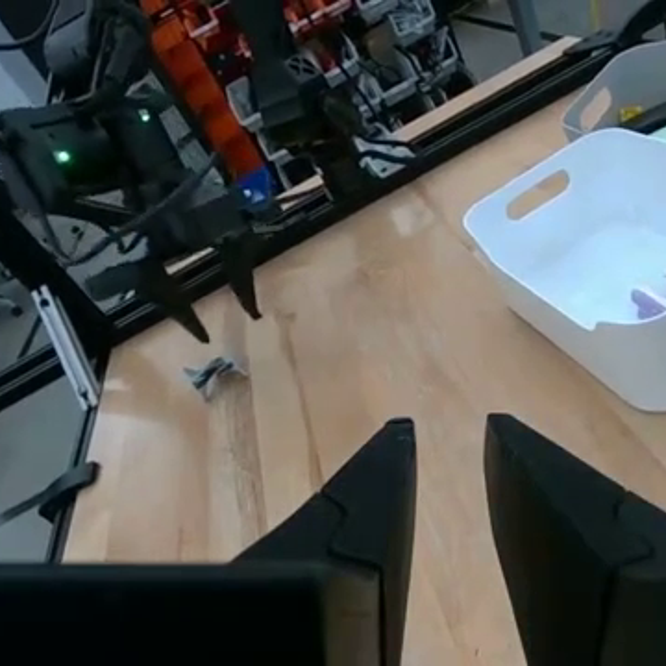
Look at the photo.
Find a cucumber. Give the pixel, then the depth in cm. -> I can't spot any cucumber.
